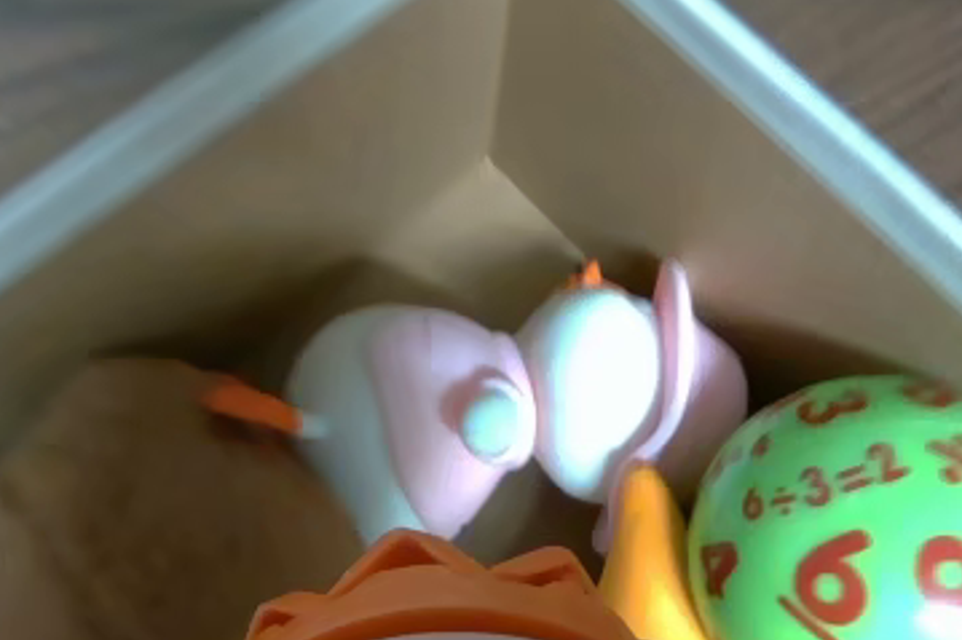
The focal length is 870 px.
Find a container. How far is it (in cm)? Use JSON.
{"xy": [505, 105], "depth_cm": 21.6}
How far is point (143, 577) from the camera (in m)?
0.14
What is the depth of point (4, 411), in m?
0.17
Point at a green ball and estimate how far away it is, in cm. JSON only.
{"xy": [899, 574], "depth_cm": 12.6}
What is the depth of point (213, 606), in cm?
13.9
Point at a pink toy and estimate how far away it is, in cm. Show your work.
Pixel: (435, 400)
Edge pixels: (301, 440), (738, 362)
Apparent size = √((738 − 301)² + (440 − 362)²) = 444 px
Actual size ≈ 9.4 cm
Distance from the camera = focal length × actual size / apparent size = 870 × 9.4 / 444 = 18.4 cm
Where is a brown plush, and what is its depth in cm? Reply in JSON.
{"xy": [148, 518], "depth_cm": 14.4}
